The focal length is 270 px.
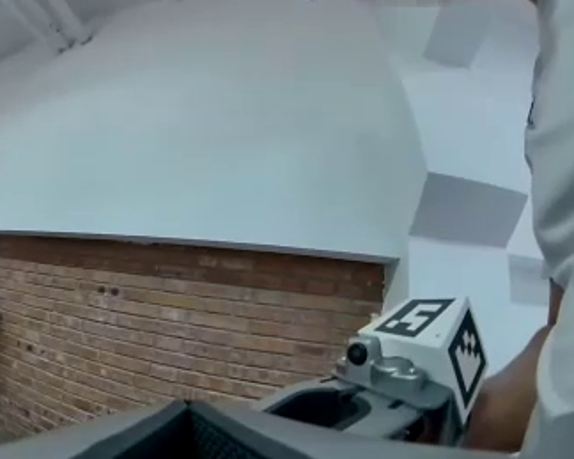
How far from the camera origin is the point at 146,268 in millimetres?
986

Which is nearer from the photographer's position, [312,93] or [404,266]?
[404,266]

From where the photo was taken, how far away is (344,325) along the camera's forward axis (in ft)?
3.257

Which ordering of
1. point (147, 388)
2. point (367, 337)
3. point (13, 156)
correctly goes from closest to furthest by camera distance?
point (367, 337), point (147, 388), point (13, 156)

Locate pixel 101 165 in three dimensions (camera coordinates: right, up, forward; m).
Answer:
(-0.776, 0.312, 0.973)

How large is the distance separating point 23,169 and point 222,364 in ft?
4.649

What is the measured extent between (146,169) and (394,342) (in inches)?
41.77

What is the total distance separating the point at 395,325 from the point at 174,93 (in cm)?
128.5

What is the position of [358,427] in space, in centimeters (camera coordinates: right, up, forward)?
(5.0, -11.1, 13.9)

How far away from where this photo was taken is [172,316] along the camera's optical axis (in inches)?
36.93

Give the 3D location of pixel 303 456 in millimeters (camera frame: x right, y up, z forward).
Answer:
(9, -58, 58)

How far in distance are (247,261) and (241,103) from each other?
0.663 metres

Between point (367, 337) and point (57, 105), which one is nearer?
point (367, 337)

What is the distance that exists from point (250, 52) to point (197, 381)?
1.495 meters

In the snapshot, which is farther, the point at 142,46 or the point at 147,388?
the point at 142,46

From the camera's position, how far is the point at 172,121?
106.1 centimetres

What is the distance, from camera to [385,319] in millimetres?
240

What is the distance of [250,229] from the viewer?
929 mm

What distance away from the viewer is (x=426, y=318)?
0.672ft

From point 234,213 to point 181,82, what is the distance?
2.410 feet

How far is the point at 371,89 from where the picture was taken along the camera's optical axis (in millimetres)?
1181

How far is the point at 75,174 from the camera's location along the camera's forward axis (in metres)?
0.952

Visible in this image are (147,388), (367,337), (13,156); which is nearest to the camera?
(367,337)
